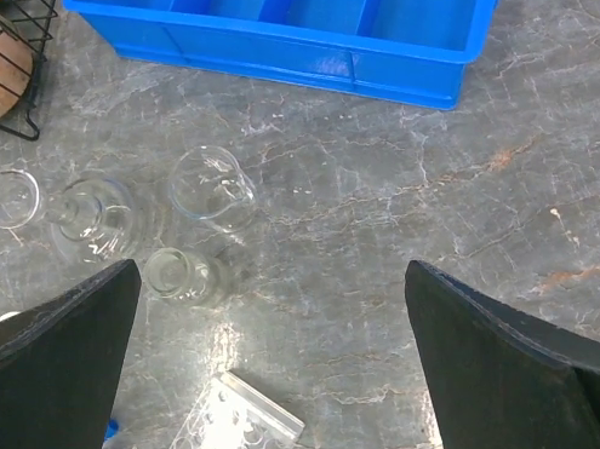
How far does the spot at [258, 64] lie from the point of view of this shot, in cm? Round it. 41 cm
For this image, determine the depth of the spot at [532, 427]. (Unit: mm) 80 mm
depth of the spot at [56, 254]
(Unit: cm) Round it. 43 cm
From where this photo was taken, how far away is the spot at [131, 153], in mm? 443 mm
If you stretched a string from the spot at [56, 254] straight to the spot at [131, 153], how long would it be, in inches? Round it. 5 in
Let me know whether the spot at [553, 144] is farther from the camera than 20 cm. yes
